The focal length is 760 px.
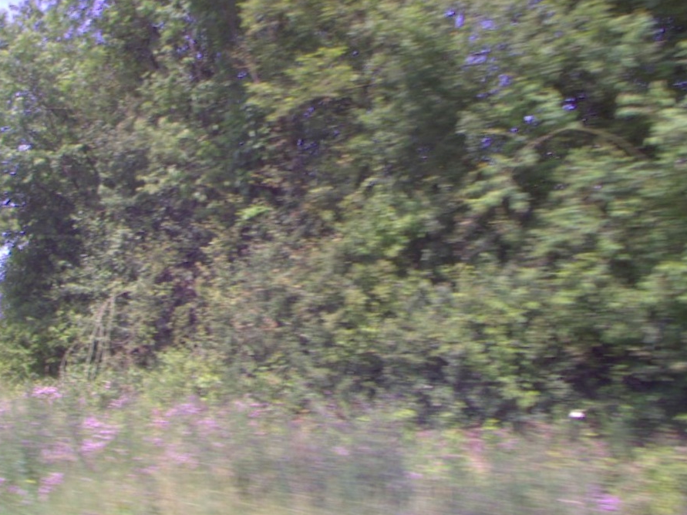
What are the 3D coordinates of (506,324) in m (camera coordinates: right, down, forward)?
(1.79, 0.75, 8.82)

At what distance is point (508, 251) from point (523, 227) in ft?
1.59

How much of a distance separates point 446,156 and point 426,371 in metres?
2.66

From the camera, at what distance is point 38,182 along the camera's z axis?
16.9m

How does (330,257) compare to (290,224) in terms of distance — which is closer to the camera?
(330,257)

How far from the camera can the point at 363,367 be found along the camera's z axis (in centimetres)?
1020

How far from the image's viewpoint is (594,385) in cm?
893

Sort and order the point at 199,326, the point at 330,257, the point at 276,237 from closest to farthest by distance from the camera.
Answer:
1. the point at 330,257
2. the point at 276,237
3. the point at 199,326

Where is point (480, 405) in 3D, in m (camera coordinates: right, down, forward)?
(1.60, 1.70, 9.16)

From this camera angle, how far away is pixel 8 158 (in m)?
16.9

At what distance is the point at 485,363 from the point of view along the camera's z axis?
28.9 ft

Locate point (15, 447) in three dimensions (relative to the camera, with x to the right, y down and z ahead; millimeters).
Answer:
(-2551, 1414, 5524)

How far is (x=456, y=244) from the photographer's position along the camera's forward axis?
9.99 meters

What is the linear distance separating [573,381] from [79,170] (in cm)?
1586

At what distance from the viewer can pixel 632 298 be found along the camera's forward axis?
779 centimetres

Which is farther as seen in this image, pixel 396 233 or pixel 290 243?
pixel 290 243

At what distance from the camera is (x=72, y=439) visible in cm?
651

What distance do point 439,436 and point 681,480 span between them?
8.95 feet

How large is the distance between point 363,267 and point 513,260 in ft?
6.42

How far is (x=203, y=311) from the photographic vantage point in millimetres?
13856

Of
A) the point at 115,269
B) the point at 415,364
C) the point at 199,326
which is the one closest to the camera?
the point at 415,364

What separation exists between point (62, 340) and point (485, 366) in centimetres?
1063
